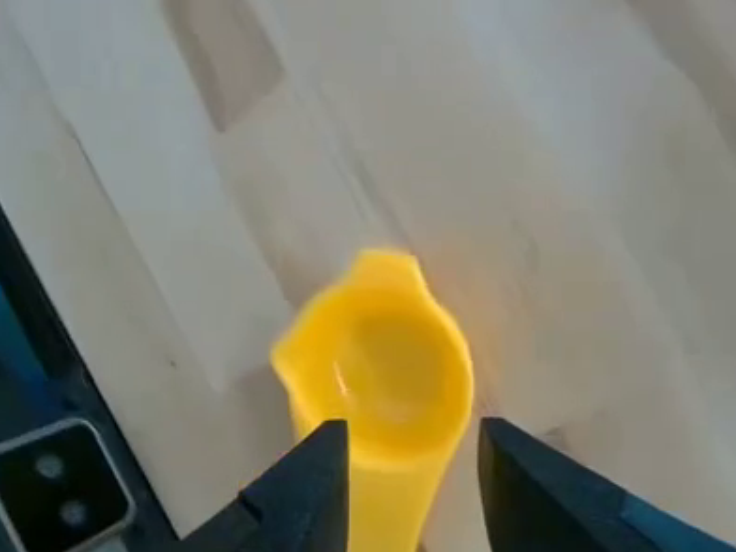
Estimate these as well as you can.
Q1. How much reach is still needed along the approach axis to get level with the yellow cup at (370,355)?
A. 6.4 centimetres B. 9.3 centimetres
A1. A

